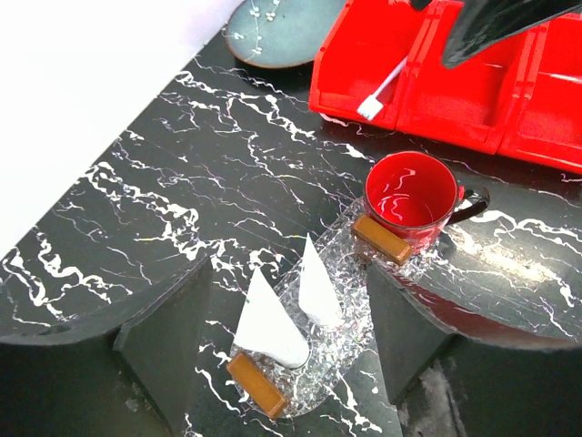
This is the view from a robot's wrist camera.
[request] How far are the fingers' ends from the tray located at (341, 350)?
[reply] about 19.0 cm
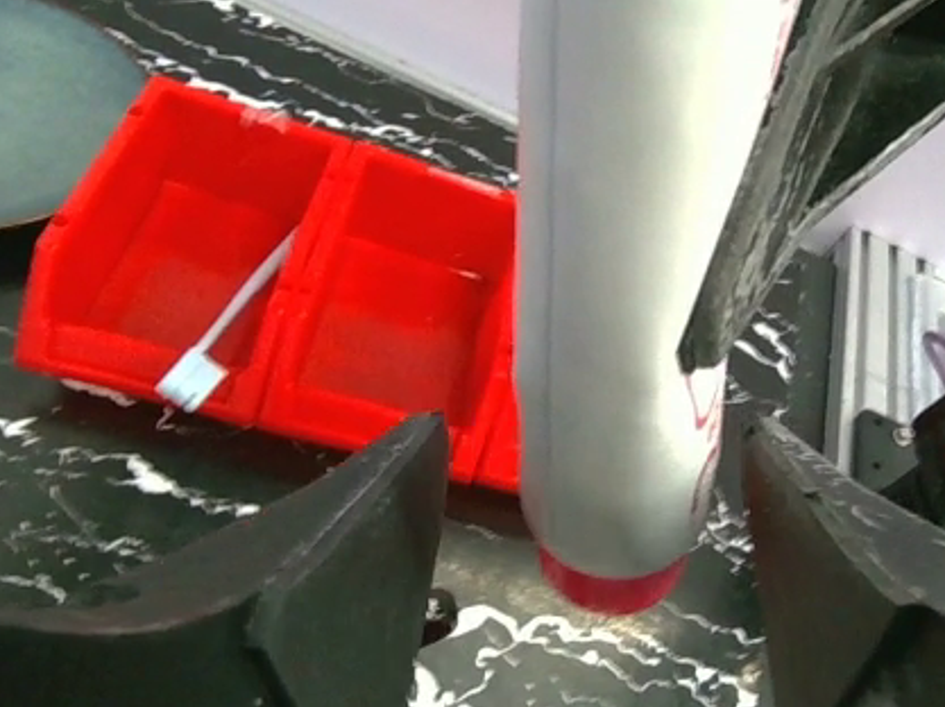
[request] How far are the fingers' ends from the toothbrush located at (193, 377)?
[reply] about 35.8 cm
